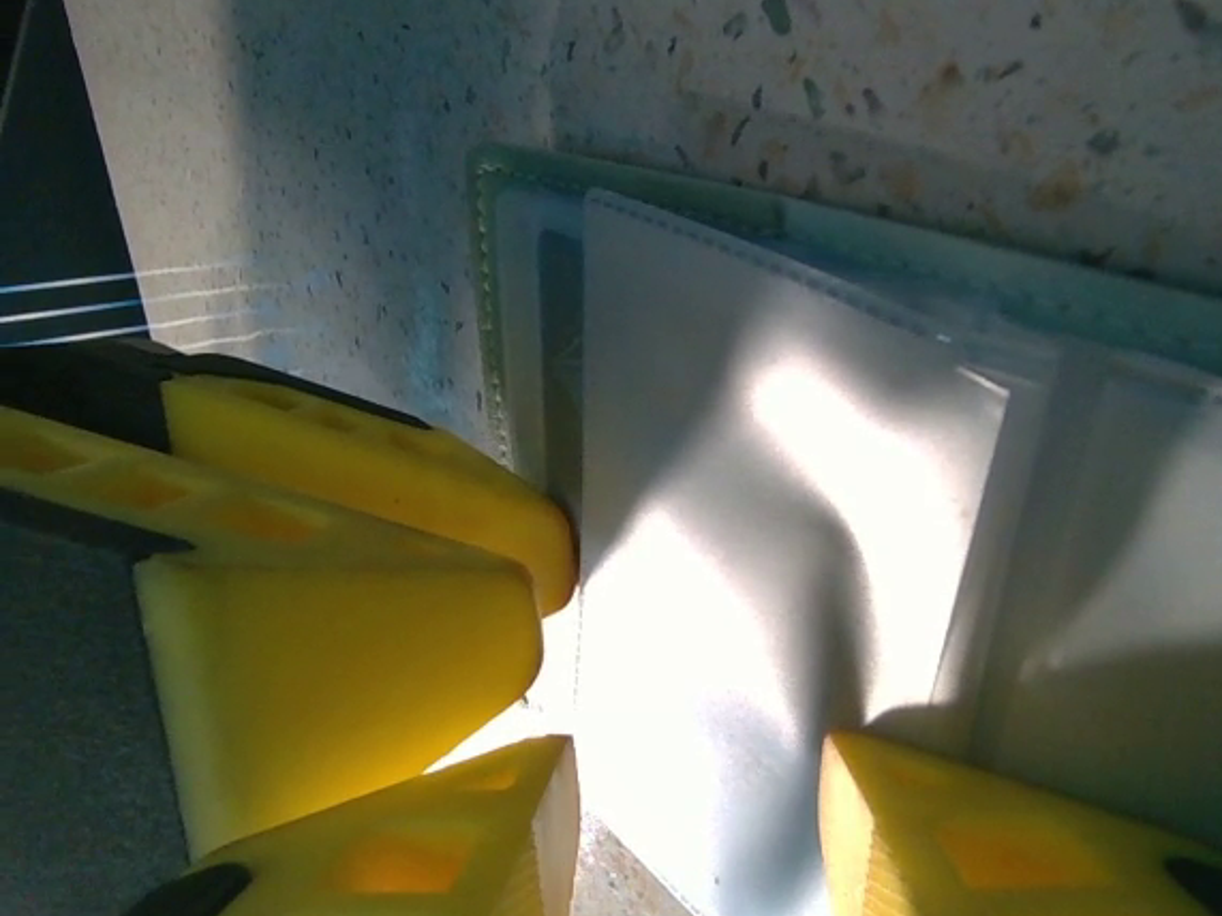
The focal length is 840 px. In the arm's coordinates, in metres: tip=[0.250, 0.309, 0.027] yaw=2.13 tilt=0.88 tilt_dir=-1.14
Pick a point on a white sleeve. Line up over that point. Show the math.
White sleeve: pixel (771, 587)
Going straight down, the gripper lands at: (774, 732)
Error right in the picture ≈ 0.000 m
Error up in the picture ≈ 0.020 m
Picture right, in the arm's axes = (cos(yaw), sin(yaw)) = (cos(2.13), sin(2.13)) = (-0.531, 0.848)
Picture up, in the arm's axes = (-sin(yaw), cos(yaw)) = (-0.848, -0.531)
Move = error right × picture right + error up × picture up = 0.000 × (-0.531, 0.848) + 0.020 × (-0.848, -0.531) = (-0.017, -0.011) m
Target = tip + move = (0.250, 0.309) + (-0.017, -0.011) = (0.233, 0.298) m
Length of the move = √((-0.017)² + (-0.011)²) = 0.02025 m
Lined up already (within 0.02 m)? 0.02025 ≥ 0.02, so no
